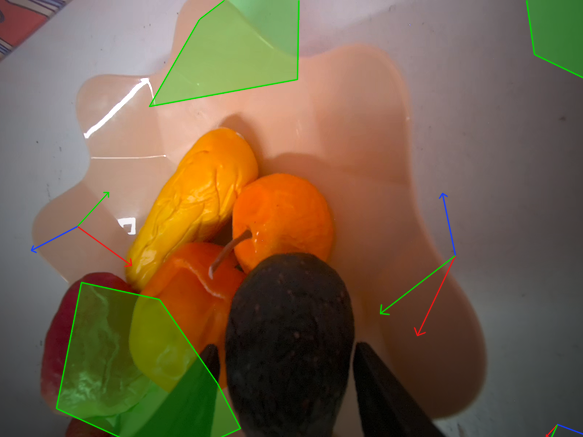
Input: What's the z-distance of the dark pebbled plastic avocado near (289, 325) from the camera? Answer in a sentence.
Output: Measured from the camera, the dark pebbled plastic avocado near (289, 325) is 8.1 cm away.
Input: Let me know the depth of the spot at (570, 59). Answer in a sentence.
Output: The depth of the spot at (570, 59) is 12.3 cm.
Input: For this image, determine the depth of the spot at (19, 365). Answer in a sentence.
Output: Looking through the camera, the spot at (19, 365) is about 29.4 cm away.
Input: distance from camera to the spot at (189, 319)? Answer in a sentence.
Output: The distance between the camera and the spot at (189, 319) comes out to 11.6 cm.
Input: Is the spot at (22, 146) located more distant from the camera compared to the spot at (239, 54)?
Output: yes
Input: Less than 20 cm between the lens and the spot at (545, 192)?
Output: yes
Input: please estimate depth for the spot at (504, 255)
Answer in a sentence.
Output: The spot at (504, 255) lies at roughly 12.9 cm from the camera.
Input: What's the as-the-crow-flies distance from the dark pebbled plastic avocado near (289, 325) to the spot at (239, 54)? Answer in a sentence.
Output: Measured point to point, the dark pebbled plastic avocado near (289, 325) and the spot at (239, 54) are 12.6 cm apart.
